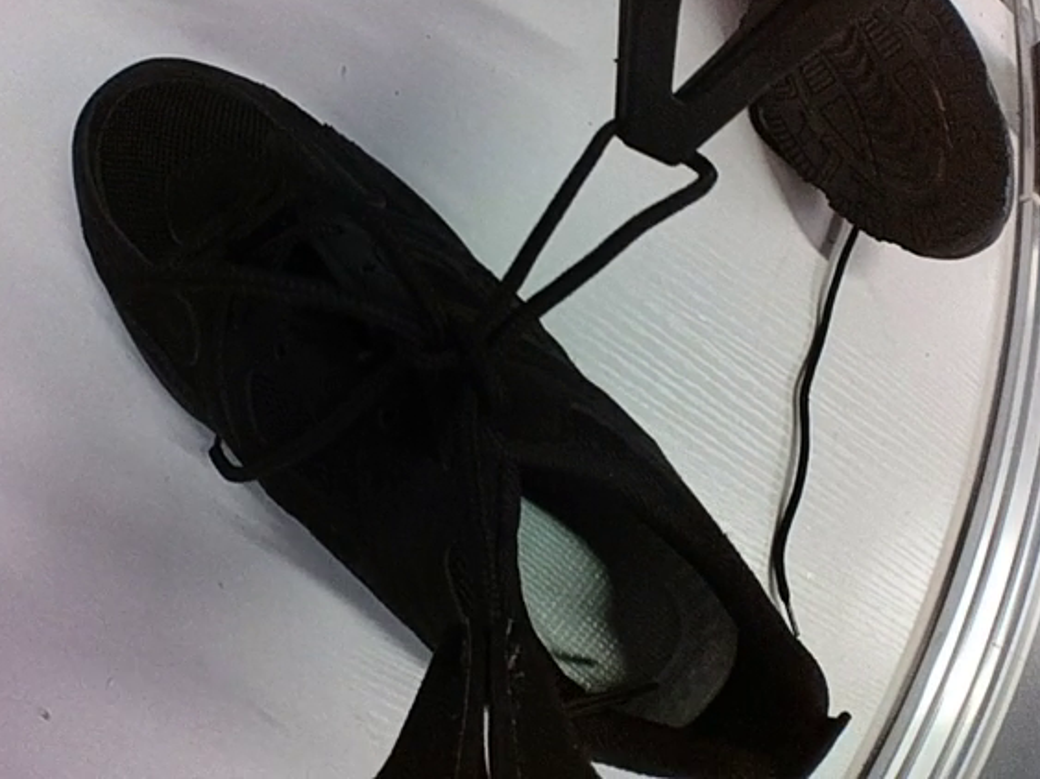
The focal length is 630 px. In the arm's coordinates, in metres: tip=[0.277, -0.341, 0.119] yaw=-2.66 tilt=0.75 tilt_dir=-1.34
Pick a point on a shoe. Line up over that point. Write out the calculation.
Shoe: pixel (889, 122)
Spot straight below the gripper: (420, 567)
Offset right in the image ≈ 0.178 m
Offset up in the image ≈ 0.163 m
Image right, in the arm's axes = (cos(yaw), sin(yaw)) = (cos(-2.66), sin(-2.66)) = (-0.886, -0.463)
Image up, in the arm's axes = (-sin(yaw), cos(yaw)) = (0.463, -0.886)
Move = offset right × image right + offset up × image up = 0.178 × (-0.886, -0.463) + 0.163 × (0.463, -0.886) = (-0.082, -0.227) m
Goal = tip + move = (0.277, -0.341) + (-0.082, -0.227) = (0.195, -0.568) m
Length of the move = √((-0.082)² + (-0.227)²) = 0.241 m
Lined up to begin with (within 0.02 m)? 0.241 ≥ 0.02, so no
